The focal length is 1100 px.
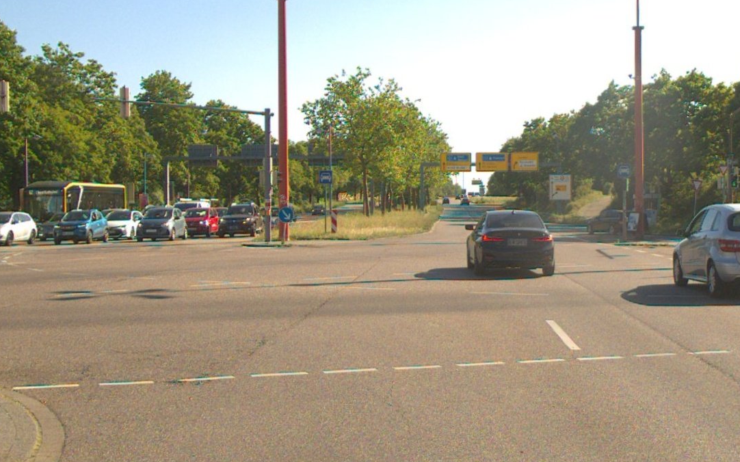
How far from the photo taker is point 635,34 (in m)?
54.0

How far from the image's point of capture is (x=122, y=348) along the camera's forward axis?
12.6 m

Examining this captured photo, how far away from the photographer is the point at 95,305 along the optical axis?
1779cm

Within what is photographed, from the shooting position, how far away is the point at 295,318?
614 inches

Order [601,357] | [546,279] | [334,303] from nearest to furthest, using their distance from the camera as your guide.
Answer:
[601,357] < [334,303] < [546,279]

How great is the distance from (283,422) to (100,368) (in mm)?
3592

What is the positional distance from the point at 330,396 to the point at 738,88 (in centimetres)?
6235

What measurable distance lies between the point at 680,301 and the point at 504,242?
6.38 metres

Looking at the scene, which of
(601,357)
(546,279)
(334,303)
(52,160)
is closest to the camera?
(601,357)

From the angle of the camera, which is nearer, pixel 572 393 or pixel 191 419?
pixel 191 419

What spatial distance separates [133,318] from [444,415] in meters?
8.17

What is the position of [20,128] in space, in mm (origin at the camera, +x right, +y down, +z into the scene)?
(-20701, -5810, 67197)

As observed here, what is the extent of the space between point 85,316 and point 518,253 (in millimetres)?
10742

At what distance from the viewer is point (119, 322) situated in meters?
15.1

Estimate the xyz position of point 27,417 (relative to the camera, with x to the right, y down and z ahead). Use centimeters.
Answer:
(-258, 134, 860)

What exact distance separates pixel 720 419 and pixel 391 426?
2.47 metres

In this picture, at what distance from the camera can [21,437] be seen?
25.8ft

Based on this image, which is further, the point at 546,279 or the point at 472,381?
the point at 546,279

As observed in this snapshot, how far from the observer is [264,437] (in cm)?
768

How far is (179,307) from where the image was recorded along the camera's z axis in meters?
17.2

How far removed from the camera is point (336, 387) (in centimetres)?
976

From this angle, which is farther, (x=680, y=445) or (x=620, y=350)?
(x=620, y=350)

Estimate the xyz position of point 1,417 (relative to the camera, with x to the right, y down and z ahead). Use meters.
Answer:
(-2.77, 1.35, 8.60)
